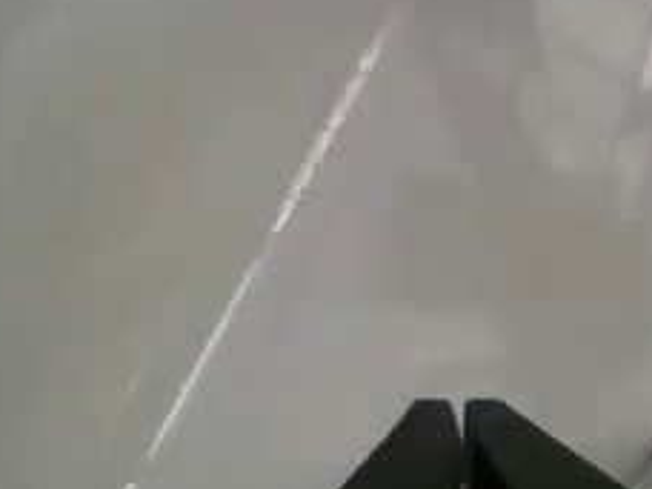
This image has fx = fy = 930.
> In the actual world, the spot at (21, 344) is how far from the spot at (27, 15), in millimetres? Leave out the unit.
64
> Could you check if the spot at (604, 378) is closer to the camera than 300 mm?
Yes.
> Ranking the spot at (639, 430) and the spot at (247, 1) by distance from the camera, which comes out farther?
spot at (247, 1)
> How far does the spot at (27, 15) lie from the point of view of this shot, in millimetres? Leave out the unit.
167
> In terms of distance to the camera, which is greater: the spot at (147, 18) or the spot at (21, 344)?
spot at (147, 18)
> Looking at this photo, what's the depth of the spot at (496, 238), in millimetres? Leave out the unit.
156
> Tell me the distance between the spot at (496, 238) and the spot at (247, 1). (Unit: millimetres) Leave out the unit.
66
